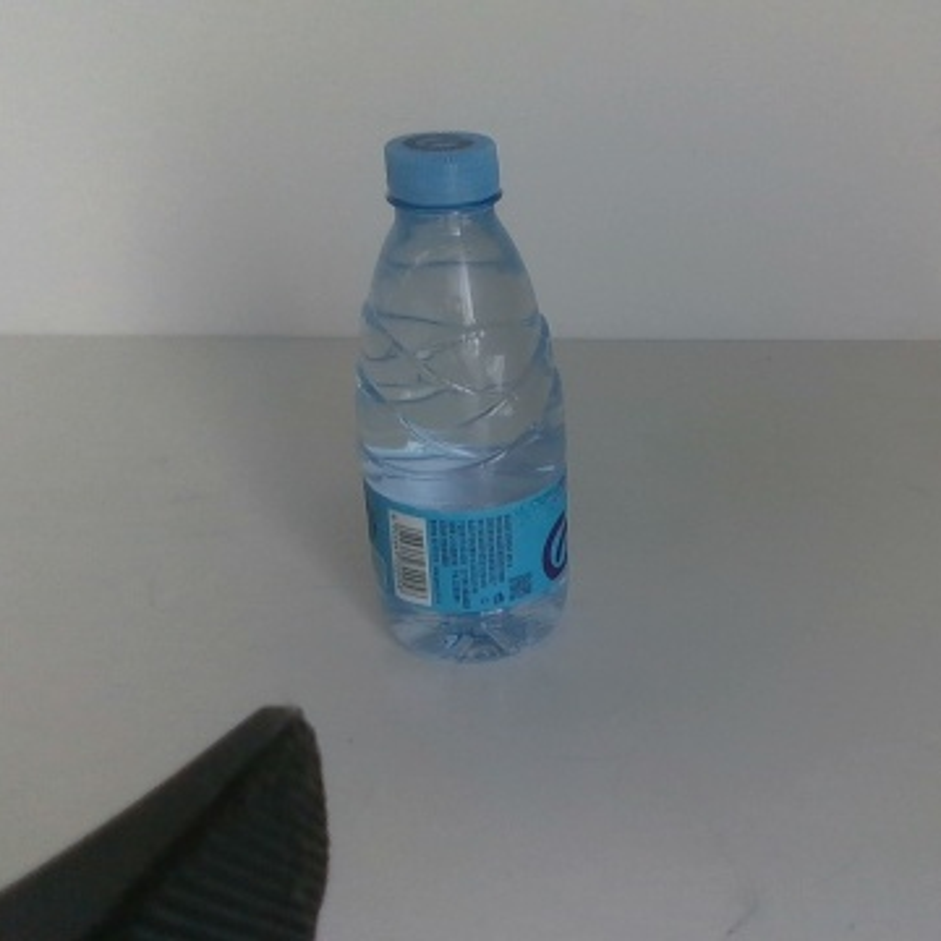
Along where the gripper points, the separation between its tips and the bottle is 23.7 cm.
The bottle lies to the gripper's left.
